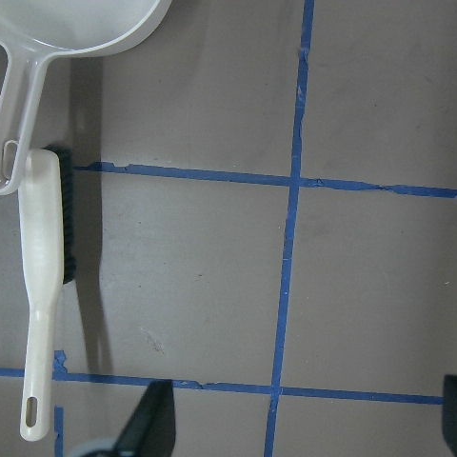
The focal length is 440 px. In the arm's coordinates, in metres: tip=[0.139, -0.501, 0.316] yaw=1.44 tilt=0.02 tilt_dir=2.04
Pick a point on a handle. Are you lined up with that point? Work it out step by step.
Handle: at (2, 168)
Going straight down, the gripper lands at: (279, 252)
Gap right in the picture ≈ -0.240 m
Gap up in the picture ≈ 0.091 m
Picture right, in the arm's axes = (cos(yaw), sin(yaw)) = (cos(1.44), sin(1.44)) = (0.130, 0.991)
Picture up, in the arm's axes = (-sin(yaw), cos(yaw)) = (-0.991, 0.130)
Move = gap right · picture right + gap up · picture up = -0.240 · (0.130, 0.991) + 0.091 · (-0.991, 0.130) = (-0.121, -0.226) m
New position = tip + move = (0.139, -0.501) + (-0.121, -0.226) = (0.018, -0.727) m
Length of the move = √((-0.121)² + (-0.226)²) = 0.256 m
Lined up (within 0.02 m)? 0.256 ≥ 0.02, so no
